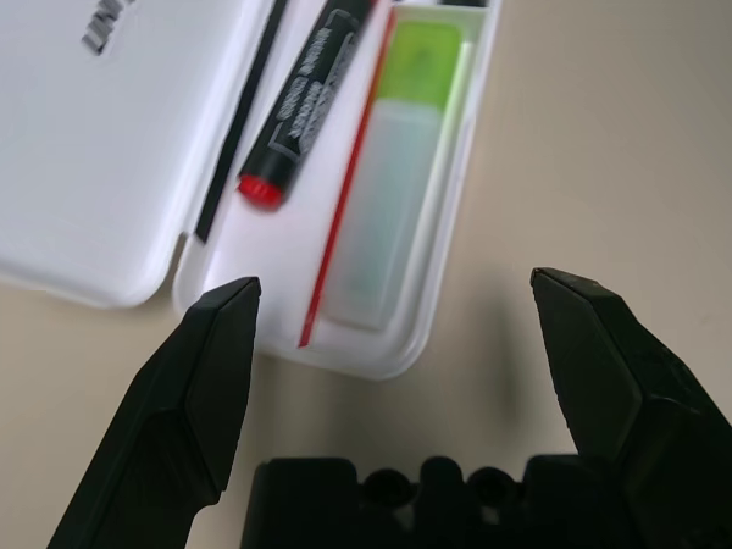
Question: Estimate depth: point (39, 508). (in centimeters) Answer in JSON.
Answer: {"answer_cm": 15.7}

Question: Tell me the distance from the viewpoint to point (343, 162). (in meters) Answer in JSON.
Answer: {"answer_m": 0.176}

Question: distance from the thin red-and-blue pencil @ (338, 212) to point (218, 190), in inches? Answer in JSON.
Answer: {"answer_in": 1.8}

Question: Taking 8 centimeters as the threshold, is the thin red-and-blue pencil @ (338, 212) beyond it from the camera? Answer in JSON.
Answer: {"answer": true}

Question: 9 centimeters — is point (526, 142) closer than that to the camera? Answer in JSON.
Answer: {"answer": false}

